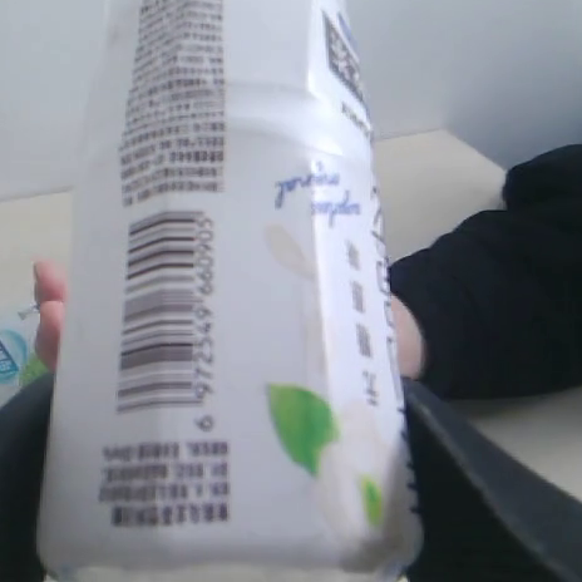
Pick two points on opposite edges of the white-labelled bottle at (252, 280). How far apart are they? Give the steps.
True size ≈ 5.4 cm
Edges: (70, 280), (386, 280)
Size in the image = 386 - 70 = 316 px
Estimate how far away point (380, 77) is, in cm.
67.4
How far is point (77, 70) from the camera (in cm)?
49.9
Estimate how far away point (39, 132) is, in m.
0.52
